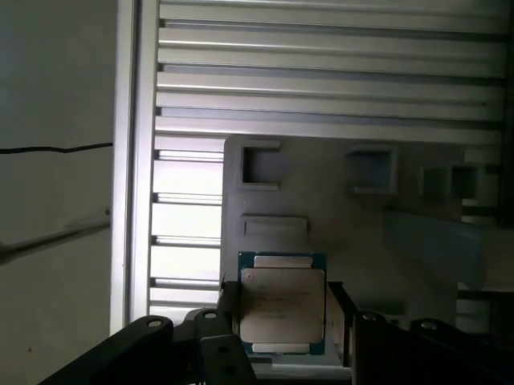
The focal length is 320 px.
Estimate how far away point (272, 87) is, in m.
0.289
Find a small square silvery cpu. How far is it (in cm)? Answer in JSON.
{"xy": [283, 285], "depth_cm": 15.8}
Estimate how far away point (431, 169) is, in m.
0.272
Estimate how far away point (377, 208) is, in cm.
28.7
